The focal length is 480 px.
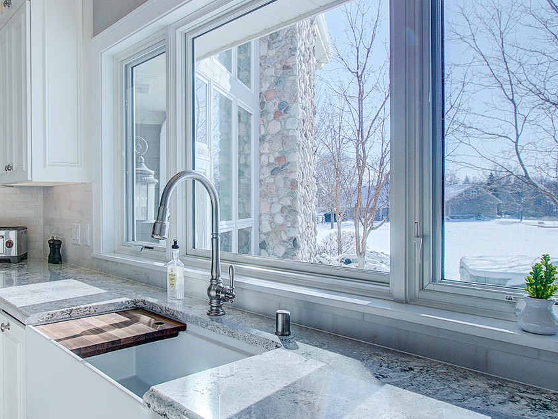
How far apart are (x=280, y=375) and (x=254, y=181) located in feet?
3.65

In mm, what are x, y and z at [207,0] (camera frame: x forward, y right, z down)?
(1873, -281, -816)

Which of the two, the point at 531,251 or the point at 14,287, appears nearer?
the point at 531,251

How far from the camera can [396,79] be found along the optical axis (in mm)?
1358

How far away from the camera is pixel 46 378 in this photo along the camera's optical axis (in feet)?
4.69

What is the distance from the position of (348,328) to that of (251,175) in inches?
35.3

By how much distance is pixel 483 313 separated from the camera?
3.90 ft

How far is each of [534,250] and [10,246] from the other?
8.63 feet

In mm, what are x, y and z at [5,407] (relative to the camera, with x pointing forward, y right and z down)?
(1748, -1050, 763)

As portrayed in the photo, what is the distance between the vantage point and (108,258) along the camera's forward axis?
2.40 metres

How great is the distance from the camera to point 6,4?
8.04 ft

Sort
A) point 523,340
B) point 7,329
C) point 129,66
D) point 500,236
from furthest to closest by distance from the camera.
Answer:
point 129,66, point 7,329, point 500,236, point 523,340

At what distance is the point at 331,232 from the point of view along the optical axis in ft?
5.40

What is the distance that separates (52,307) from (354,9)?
1.45m

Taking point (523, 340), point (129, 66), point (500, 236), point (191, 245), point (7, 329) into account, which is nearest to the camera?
point (523, 340)

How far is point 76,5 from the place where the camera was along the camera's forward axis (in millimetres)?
2496

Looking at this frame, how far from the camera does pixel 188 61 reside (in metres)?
2.13

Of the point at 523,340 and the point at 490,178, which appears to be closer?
the point at 523,340

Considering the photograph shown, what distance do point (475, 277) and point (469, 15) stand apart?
2.14 ft

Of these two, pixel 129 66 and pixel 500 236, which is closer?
pixel 500 236

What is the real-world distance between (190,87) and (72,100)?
81 centimetres

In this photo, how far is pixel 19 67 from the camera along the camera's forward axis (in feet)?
7.72

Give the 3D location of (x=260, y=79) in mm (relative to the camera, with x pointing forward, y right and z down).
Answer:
(2077, -83, -554)
